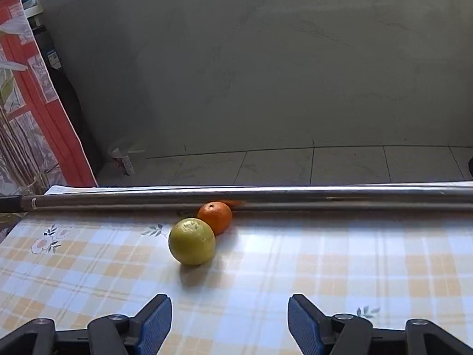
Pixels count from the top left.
Q1. To shift the view from the long metal pole @ [452, 198] toward the lemon @ [191, 242], should the camera pan right or left? Return JSON.
A1. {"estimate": "left"}

Q2. If the camera had to face away from the long metal pole @ [452, 198], which way would it rotate, right or left? Return JSON.
A2. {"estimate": "left"}

